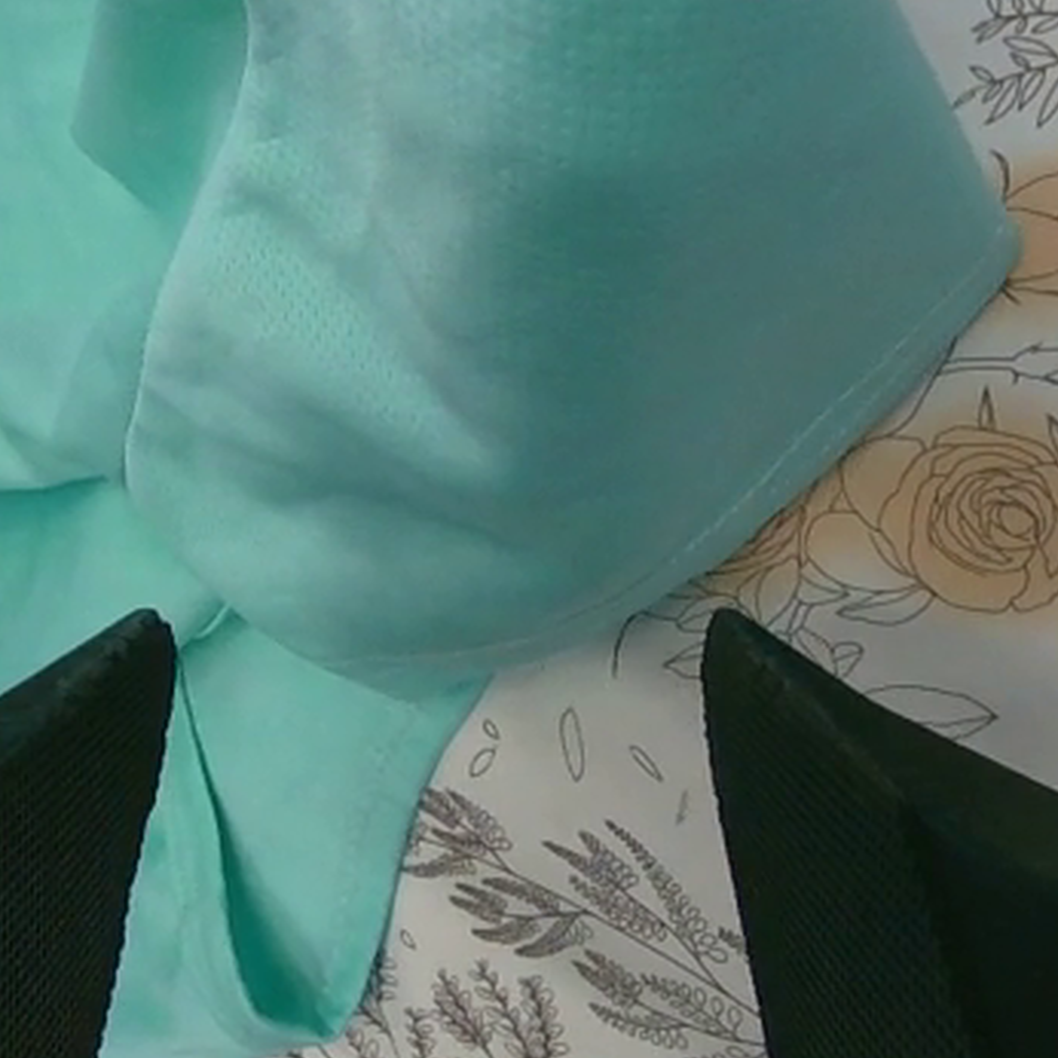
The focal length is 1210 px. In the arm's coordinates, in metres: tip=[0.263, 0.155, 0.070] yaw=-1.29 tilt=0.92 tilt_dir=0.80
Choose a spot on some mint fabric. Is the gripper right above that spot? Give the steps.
Mint fabric: at (353, 252)
Where the gripper would land: (515, 606)
Error right in the picture ≈ -0.003 m
Error up in the picture ≈ 0.047 m
Picture right, in the arm's axes = (cos(yaw), sin(yaw)) = (cos(-1.29), sin(-1.29)) = (0.277, -0.961)
Picture up, in the arm's axes = (-sin(yaw), cos(yaw)) = (0.961, 0.277)
Move = error right × picture right + error up × picture up = -0.003 × (0.277, -0.961) + 0.047 × (0.961, 0.277) = (0.044, 0.016) m
Goal = tip + move = (0.263, 0.155) + (0.044, 0.016) = (0.307, 0.171) m
Length of the move = √(0.044² + 0.016²) = 0.047 m
Lined up (within 0.02 m)? 0.047 ≥ 0.02, so no
